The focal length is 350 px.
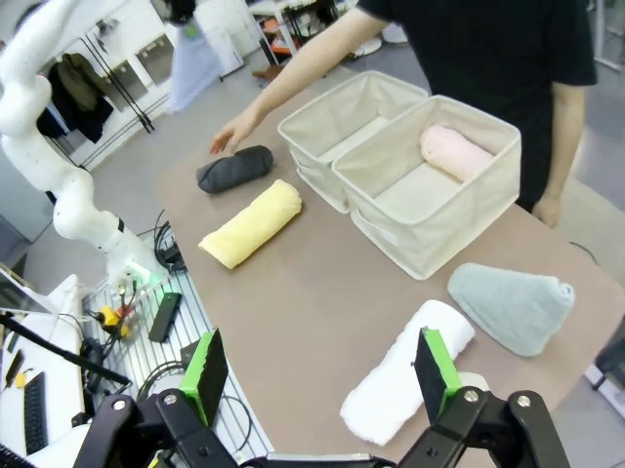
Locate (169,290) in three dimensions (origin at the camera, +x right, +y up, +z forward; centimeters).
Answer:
(-42.8, -14.3, 99.0)

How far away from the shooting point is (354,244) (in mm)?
669

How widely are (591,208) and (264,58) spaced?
3.733 meters

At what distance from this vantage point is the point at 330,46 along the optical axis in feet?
2.323

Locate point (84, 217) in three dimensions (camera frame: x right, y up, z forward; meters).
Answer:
(-0.609, 0.065, 0.806)

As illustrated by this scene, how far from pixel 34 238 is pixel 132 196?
218.1 centimetres

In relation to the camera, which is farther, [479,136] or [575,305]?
[479,136]

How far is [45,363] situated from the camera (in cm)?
91.7

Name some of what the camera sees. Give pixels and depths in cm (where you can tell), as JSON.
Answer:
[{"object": "white roll", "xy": [405, 375]}, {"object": "dark grey rolled towel", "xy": [234, 167], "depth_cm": 86.7}, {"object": "grey-blue cone", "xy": [513, 304], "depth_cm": 37.3}, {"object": "yellow roll", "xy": [253, 222], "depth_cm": 71.2}, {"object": "pink roll", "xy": [457, 151], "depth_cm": 61.4}]

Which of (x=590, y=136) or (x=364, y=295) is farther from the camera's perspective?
(x=590, y=136)

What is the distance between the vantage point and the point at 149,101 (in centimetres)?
382.4

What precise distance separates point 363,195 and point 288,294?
0.240 meters

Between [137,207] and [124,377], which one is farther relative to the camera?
[137,207]

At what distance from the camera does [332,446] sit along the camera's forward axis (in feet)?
1.525

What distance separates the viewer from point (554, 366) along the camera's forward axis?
40.9 centimetres

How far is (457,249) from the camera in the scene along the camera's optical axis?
1.855ft

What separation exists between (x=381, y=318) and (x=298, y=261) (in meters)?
0.210

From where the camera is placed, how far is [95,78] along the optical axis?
127.41 inches
